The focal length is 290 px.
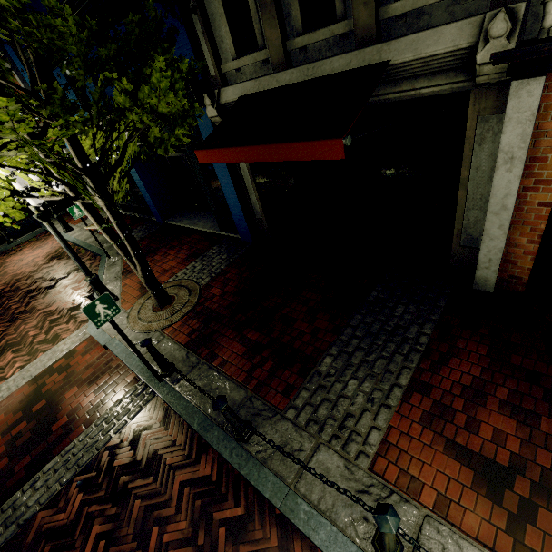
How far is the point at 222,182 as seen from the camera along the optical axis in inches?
298

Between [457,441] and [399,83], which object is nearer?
[457,441]

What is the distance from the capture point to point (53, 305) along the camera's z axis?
8689 millimetres

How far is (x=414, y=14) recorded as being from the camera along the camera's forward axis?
378 cm

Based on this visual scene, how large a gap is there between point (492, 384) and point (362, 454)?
1921 millimetres

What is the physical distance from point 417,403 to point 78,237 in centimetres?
1427

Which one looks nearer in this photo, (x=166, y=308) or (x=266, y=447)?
(x=266, y=447)

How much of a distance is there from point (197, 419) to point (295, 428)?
1.51 m

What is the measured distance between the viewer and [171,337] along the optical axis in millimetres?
6040

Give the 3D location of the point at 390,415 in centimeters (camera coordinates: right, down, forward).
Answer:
(147, 179, 373)

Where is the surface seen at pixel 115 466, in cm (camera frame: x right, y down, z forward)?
(-236, 280, 427)

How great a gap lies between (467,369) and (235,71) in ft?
22.0

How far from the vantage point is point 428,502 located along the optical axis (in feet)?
9.82

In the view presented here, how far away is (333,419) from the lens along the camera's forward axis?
3865 mm

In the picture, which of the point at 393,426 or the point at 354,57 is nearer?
the point at 393,426

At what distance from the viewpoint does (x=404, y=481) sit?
3185mm

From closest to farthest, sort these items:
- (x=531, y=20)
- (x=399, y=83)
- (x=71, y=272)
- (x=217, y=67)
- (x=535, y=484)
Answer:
(x=535, y=484)
(x=531, y=20)
(x=399, y=83)
(x=217, y=67)
(x=71, y=272)

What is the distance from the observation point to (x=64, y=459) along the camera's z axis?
4550 millimetres

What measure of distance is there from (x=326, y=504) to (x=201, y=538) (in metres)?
1.51

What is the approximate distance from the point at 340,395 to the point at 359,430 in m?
0.53

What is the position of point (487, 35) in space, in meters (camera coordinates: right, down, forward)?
(2.30, -2.61, 3.16)

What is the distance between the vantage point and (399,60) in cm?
381

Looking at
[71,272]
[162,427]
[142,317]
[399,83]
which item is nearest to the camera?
[399,83]
